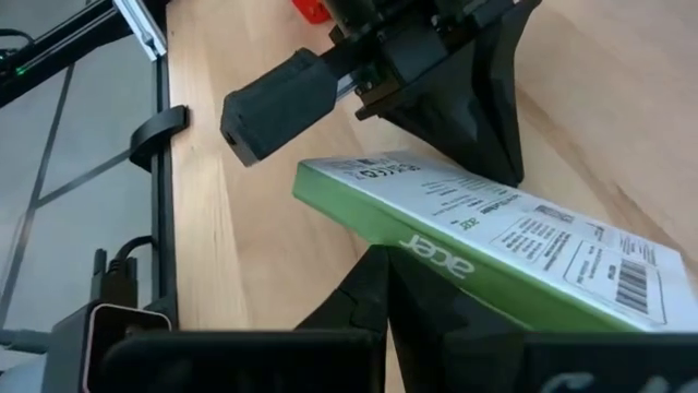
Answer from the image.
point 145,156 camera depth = 26.2 cm.
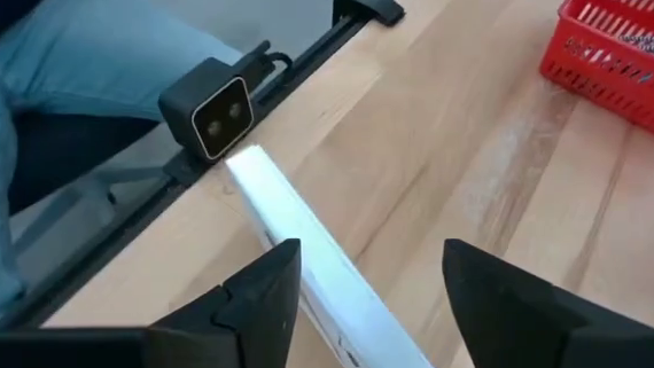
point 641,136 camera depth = 28.2 cm.
